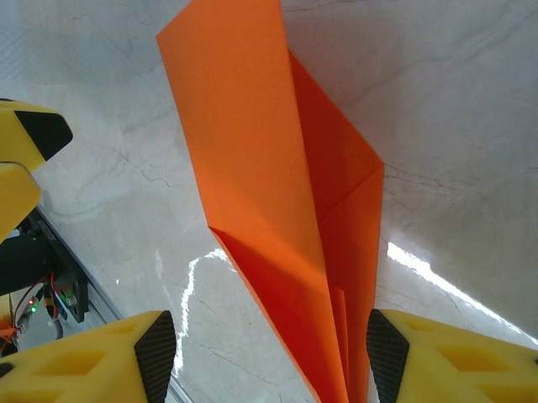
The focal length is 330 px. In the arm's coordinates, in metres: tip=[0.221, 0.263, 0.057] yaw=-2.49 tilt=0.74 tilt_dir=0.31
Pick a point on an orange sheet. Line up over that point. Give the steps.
Orange sheet: at (290, 178)
Spot straight below the gripper: (319, 292)
Gap right in the picture ~ -0.007 m
Gap up in the picture ~ 0.039 m
Picture right, in the arm's axes = (cos(yaw), sin(yaw)) = (cos(-2.49), sin(-2.49)) = (-0.795, -0.606)
Picture up, in the arm's axes = (-sin(yaw), cos(yaw)) = (0.606, -0.795)
Move = gap right * picture right + gap up * picture up = -0.007 * (-0.795, -0.606) + 0.039 * (0.606, -0.795) = (0.029, -0.027) m
Goal = tip + move = (0.221, 0.263) + (0.029, -0.027) = (0.250, 0.236) m
Distance to move = sqrt(0.029**2 + (-0.027)**2) = 0.040 m
Lined up before the move (within 0.02 m)? 0.040 >= 0.02, so no
